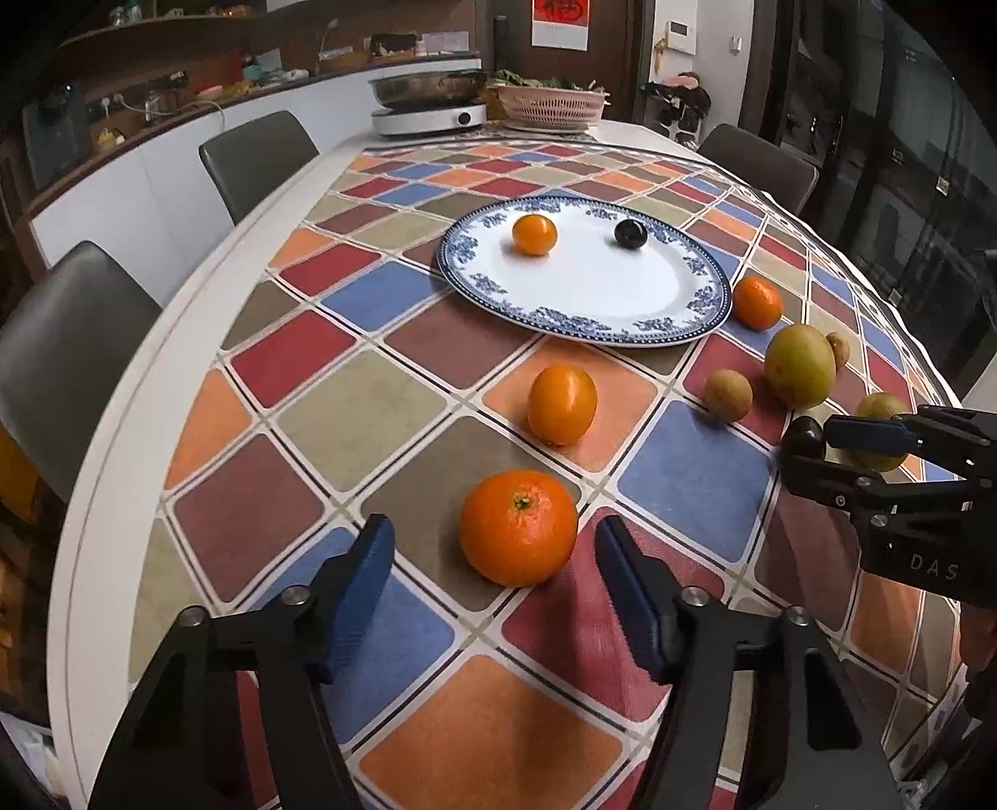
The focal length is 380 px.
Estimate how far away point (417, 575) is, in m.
0.13
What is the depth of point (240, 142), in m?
0.51
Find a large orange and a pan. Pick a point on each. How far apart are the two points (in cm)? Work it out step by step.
Large orange: pixel (519, 527), depth ≈ 11.6 cm
Pan: pixel (430, 103), depth ≈ 55.2 cm
Difference in the image plane ≈ 67.6 cm
Depth difference = 55.2 - 11.6 = 43.6 cm
Distance = sqrt(difference in the image plane^2 + depth difference^2) = sqrt(67.6^2 + 43.6^2) = 80.4 cm
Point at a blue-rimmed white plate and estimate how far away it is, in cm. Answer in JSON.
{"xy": [586, 293], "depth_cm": 23.3}
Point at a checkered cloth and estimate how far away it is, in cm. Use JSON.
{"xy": [387, 399], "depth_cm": 18.6}
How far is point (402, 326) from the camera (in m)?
0.22
